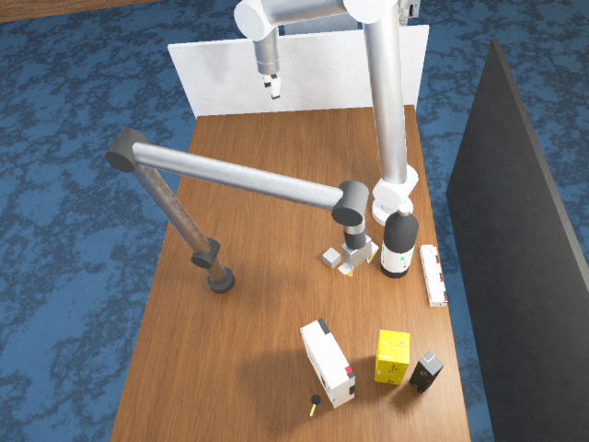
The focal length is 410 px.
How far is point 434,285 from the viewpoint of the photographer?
1.207 meters

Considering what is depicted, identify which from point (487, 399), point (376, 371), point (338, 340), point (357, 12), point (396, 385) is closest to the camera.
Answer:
point (357, 12)

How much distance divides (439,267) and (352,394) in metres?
0.459

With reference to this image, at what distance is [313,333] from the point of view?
97.8 centimetres

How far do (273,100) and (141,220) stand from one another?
1104 millimetres

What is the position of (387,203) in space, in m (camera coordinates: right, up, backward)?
(0.294, 0.056, -1.295)

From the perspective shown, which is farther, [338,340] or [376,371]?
[338,340]

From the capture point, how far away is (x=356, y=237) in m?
0.872

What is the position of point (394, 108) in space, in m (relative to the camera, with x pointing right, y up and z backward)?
(0.252, 0.284, -1.039)

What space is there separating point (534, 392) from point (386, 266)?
0.559m

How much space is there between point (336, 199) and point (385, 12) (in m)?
0.393

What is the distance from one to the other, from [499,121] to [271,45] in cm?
83.6

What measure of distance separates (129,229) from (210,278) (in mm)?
1199

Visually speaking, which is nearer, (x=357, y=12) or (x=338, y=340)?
(x=357, y=12)

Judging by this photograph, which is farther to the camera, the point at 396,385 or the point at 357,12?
the point at 396,385

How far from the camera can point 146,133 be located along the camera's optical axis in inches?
108.14

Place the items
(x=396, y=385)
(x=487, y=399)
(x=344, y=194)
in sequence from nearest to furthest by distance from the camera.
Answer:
(x=344, y=194)
(x=396, y=385)
(x=487, y=399)

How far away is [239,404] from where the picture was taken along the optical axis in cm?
111.5

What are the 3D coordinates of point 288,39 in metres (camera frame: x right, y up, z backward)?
(-0.022, 0.661, -1.497)

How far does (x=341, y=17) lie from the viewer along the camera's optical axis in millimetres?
2292

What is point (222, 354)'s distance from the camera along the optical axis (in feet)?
3.937

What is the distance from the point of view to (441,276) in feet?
4.006

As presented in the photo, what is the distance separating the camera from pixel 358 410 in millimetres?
1075
